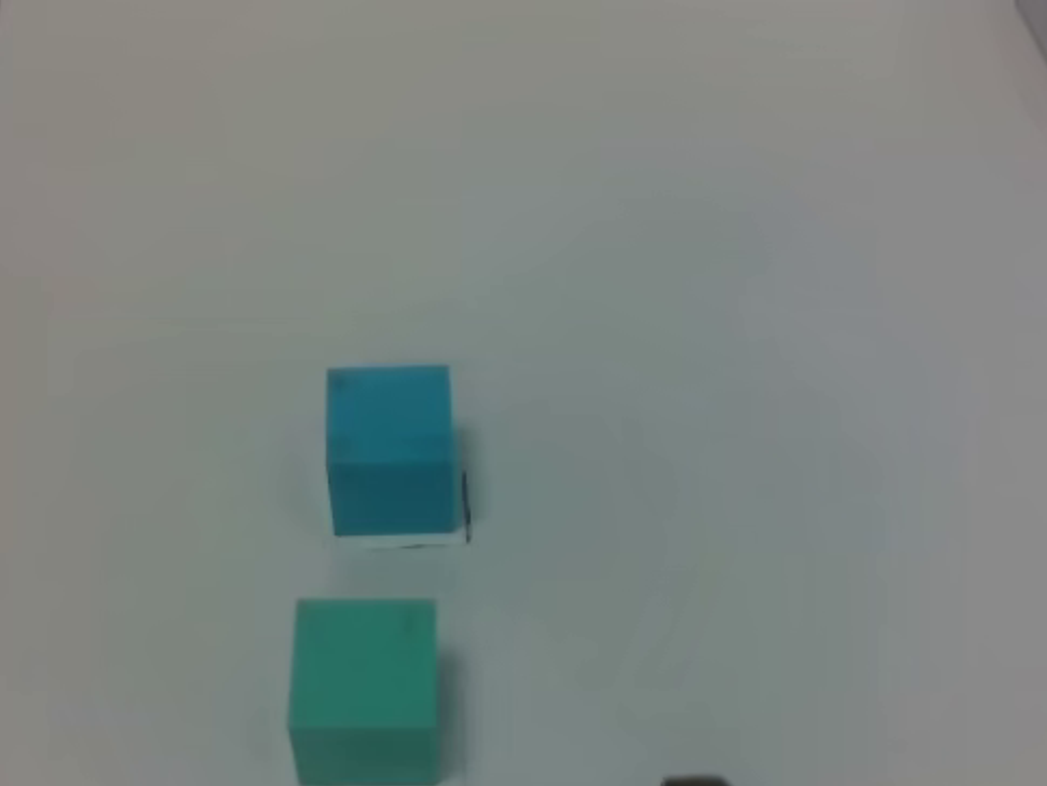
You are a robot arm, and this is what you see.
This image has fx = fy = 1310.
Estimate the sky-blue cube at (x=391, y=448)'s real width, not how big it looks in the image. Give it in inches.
~1.6 inches

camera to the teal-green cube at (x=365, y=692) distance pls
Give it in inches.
~14.2 inches

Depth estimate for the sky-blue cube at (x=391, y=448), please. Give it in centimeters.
~40.9 centimeters

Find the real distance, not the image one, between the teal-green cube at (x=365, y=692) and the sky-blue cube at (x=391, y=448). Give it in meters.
~0.085 meters

